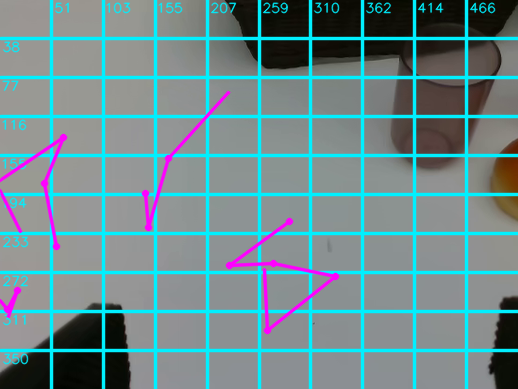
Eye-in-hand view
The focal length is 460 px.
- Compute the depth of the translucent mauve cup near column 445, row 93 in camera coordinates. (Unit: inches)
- ~12.7 inches
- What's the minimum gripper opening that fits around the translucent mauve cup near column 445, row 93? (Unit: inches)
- ~2.6 inches
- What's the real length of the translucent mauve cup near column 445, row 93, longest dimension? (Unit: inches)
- ~4.6 inches
